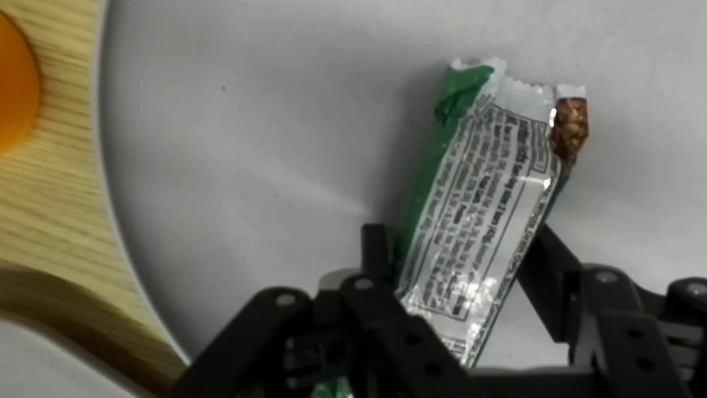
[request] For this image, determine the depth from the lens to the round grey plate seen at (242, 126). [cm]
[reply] 17.3
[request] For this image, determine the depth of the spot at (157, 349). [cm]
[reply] 20.2
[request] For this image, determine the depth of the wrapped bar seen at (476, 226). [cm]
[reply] 14.9
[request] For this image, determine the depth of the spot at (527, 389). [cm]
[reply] 9.0
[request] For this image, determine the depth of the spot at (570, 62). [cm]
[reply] 16.0
